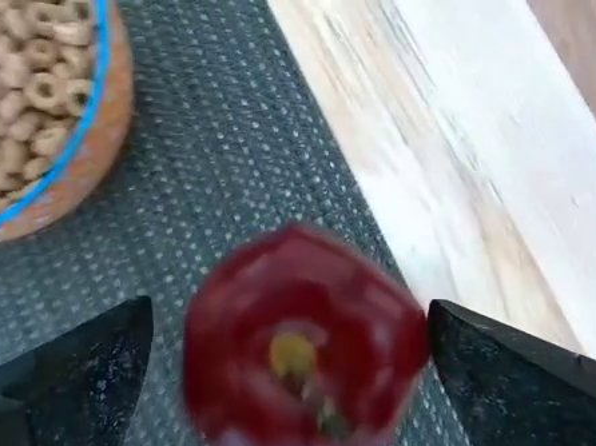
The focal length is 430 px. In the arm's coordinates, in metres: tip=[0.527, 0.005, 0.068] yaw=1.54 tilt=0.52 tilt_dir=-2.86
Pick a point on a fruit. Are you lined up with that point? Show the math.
Fruit: at (301, 350)
Where the gripper would land: (292, 317)
Offset right in the picture ≈ 0.002 m
Offset up in the picture ≈ -0.007 m
Picture right, in the arm's axes = (cos(yaw), sin(yaw)) = (cos(1.54), sin(1.54)) = (0.031, 1.000)
Picture up, in the arm's axes = (-sin(yaw), cos(yaw)) = (-1.000, 0.031)
Move = offset right · picture right + offset up · picture up = 0.002 · (0.031, 1.000) + (-0.007) · (-1.000, 0.031) = (0.007, 0.002) m
Goal = tip + move = (0.527, 0.005) + (0.007, 0.002) = (0.534, 0.007) m
Length of the move = √(0.007² + 0.002²) = 0.007 m
Lined up (within 0.02 m)? 0.007 < 0.02, so yes
